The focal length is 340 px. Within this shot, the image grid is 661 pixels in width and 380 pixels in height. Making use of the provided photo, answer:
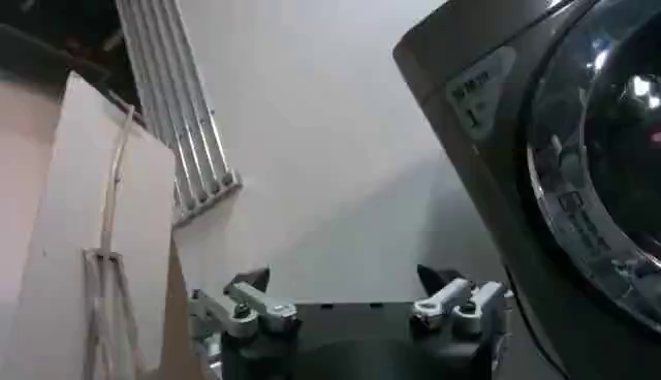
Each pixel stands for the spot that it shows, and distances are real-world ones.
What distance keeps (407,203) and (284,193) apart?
594 mm

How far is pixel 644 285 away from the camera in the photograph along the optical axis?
427mm

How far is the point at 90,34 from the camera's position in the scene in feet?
9.33

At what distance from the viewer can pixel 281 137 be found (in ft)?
5.51

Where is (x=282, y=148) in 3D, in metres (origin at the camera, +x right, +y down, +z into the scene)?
(-0.240, -0.226, 1.670)

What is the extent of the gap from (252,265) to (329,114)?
819mm

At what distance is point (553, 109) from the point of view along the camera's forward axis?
483mm

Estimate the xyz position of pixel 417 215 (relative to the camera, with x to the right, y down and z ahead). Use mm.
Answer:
(338, 82, 1339)

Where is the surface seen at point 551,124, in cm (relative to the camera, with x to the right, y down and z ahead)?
(31.2, -10.0, 48.2)

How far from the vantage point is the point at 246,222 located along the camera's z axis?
1715 mm

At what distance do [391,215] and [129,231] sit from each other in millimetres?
980

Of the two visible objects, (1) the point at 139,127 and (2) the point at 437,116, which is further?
(1) the point at 139,127

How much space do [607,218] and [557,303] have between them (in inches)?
6.30

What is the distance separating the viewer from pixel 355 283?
4.663ft

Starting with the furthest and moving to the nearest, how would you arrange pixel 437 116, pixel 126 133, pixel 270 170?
pixel 270 170 > pixel 126 133 > pixel 437 116

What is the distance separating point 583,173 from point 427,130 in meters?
0.93

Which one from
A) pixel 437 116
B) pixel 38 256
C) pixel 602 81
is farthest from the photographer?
pixel 38 256

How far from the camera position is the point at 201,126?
1.92m

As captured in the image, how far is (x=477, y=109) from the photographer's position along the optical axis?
56.8cm

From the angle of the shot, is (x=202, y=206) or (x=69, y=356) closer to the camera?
(x=69, y=356)

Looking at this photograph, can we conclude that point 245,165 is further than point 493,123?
Yes

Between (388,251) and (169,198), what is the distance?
3.130 feet

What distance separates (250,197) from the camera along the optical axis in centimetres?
172.3
